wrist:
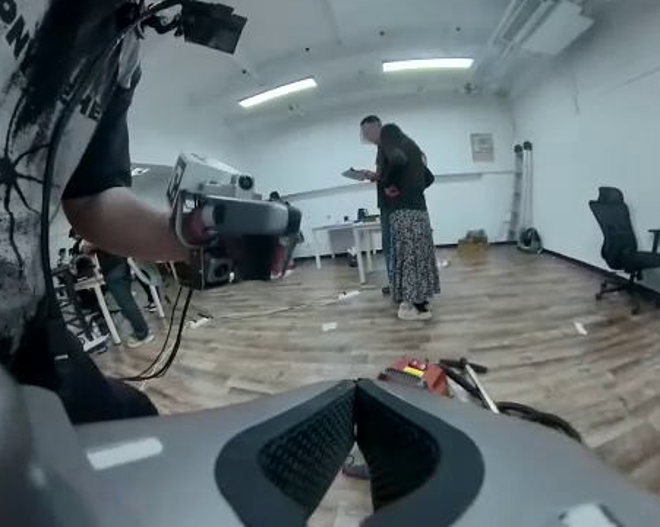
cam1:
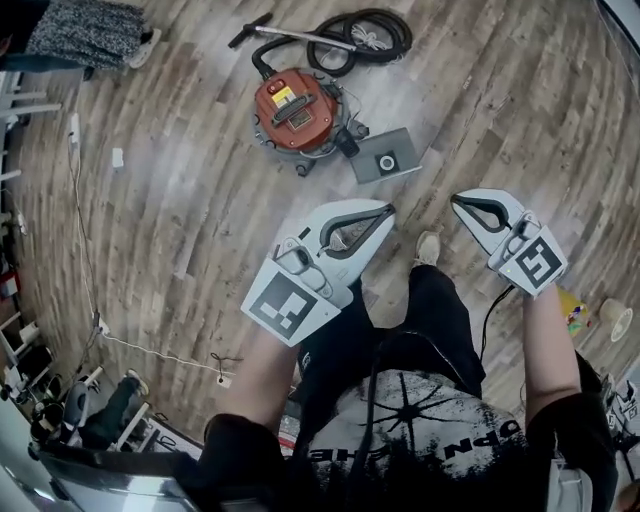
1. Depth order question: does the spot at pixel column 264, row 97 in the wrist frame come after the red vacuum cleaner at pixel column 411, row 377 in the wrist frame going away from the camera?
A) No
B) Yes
B
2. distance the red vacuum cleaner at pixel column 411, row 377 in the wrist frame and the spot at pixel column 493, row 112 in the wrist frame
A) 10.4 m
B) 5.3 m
B
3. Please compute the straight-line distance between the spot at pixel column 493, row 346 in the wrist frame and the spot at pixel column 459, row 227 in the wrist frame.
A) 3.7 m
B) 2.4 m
A
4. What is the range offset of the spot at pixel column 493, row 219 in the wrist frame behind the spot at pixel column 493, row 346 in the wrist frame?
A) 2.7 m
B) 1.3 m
A
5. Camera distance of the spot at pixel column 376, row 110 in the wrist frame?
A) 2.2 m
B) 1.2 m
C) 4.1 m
C
